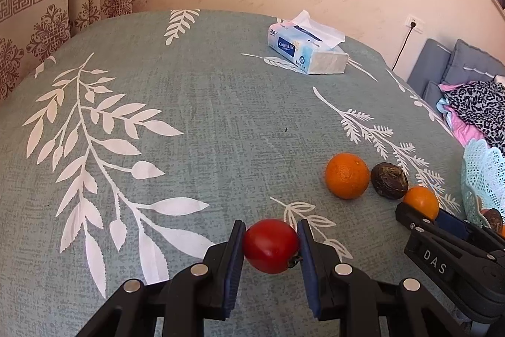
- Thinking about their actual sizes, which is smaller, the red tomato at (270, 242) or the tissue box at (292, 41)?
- The red tomato
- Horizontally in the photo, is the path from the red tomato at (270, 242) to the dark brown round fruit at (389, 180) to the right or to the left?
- Right
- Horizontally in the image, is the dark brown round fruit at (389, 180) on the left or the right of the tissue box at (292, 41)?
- Right
